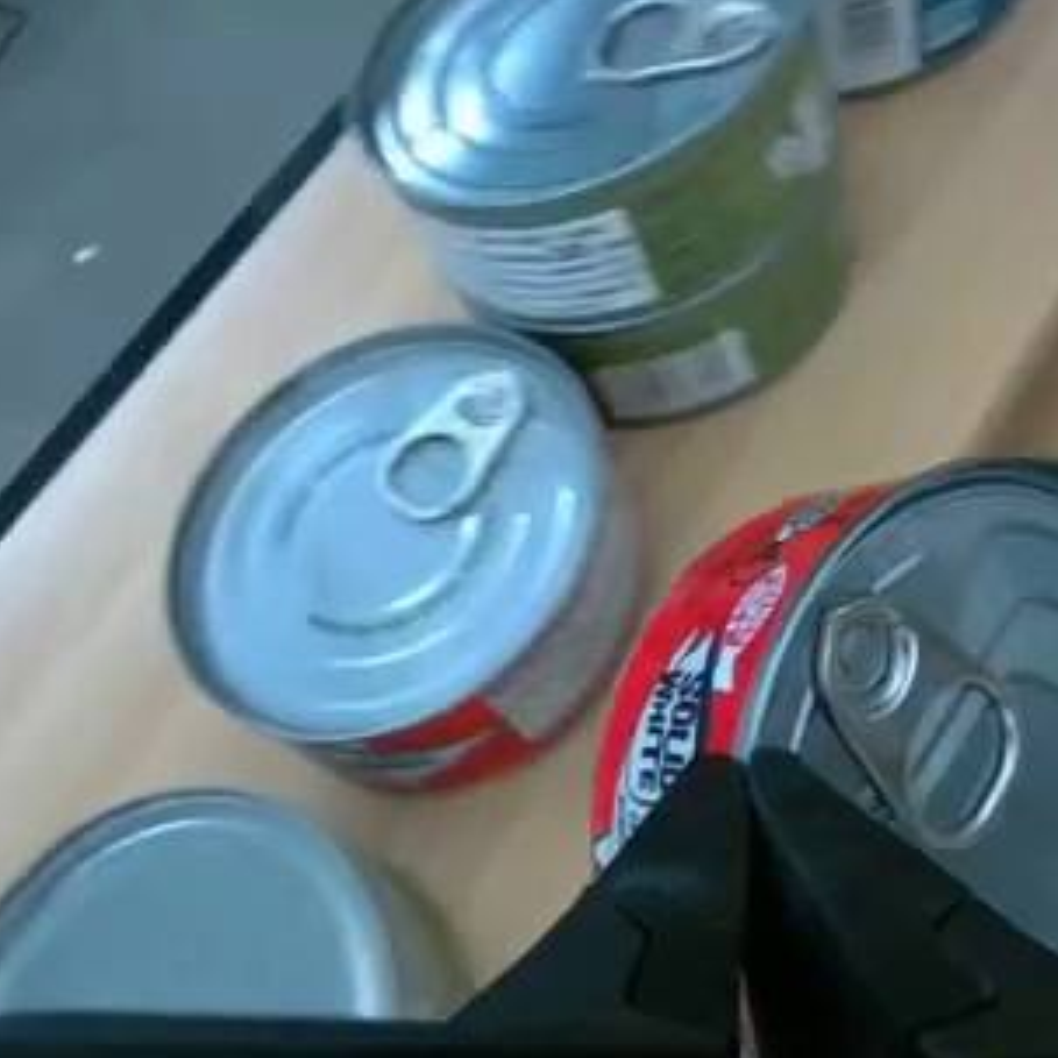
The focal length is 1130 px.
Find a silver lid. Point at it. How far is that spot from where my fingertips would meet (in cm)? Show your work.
Where the fingertips would meet: at (729, 817), depth ≈ 11.0 cm
Silver lid: at (399, 556), depth ≈ 19.7 cm
Ahead = object depth - fingertip depth = 19.7 - 11.0 = 8.7 cm
Right of the fingertips ≈ -4.9 cm
Down from the fingertips ≈ -3.0 cm
Straight-line distance = sqrt(ahead^2 + right^2 + down^2) = sqrt(8.7^2 + (-4.9)^2 + (-3.0)^2) = 10.4 cm
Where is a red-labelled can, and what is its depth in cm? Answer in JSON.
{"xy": [1000, 769], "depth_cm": 13.1}
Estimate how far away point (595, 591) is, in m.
0.192
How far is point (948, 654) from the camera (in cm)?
12.8
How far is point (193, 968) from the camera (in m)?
0.169
